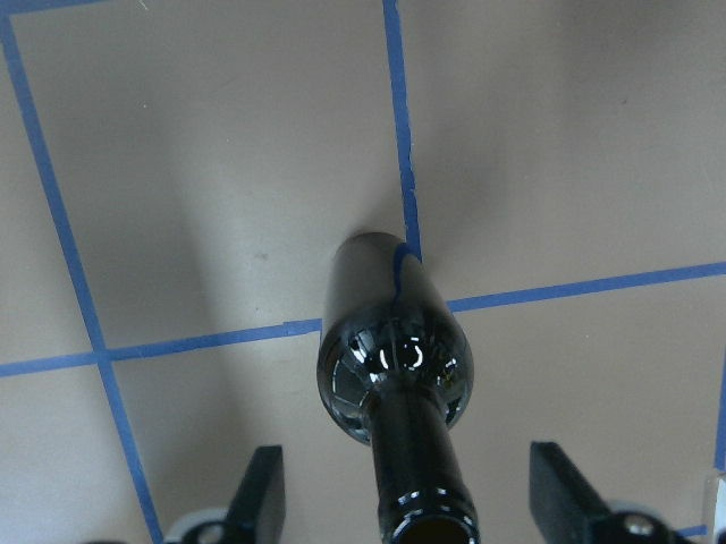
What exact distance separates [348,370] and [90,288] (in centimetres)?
24.6

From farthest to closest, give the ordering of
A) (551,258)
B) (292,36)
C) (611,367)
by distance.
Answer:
1. (611,367)
2. (551,258)
3. (292,36)

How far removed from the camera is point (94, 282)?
1.227ft

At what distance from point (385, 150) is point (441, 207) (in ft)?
0.19

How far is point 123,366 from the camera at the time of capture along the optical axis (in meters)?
0.40

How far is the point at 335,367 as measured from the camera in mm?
227

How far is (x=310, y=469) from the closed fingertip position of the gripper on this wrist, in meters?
0.30

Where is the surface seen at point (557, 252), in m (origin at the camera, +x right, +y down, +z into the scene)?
(0.138, -0.012, 0.385)

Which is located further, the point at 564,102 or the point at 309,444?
the point at 309,444

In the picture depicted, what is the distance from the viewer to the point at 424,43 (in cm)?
33.8

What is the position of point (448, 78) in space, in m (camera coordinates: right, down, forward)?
(0.052, -0.125, 0.345)

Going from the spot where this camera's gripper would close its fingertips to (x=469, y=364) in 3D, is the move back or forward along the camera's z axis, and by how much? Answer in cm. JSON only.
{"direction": "forward", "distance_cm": 7.7}

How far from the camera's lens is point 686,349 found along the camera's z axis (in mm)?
415

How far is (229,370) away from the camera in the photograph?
15.76 inches

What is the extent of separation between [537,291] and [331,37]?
0.23 m

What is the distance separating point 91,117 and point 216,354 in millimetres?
184

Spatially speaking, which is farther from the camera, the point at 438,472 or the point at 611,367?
the point at 611,367

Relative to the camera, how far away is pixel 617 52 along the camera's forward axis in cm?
34.5

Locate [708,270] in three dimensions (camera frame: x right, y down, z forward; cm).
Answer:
(25.6, 0.1, 39.5)

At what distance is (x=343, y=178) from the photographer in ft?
1.18

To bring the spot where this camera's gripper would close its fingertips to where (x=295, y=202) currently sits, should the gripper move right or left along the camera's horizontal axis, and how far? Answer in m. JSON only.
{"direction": "left", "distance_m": 0.062}

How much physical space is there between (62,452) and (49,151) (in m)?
0.24

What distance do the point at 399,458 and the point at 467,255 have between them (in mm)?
234

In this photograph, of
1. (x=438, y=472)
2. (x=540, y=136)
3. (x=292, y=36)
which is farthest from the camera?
(x=540, y=136)

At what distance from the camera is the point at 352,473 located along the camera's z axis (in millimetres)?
433

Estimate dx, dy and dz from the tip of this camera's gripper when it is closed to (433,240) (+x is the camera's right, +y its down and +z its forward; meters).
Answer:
(0.036, -0.080, 0.218)
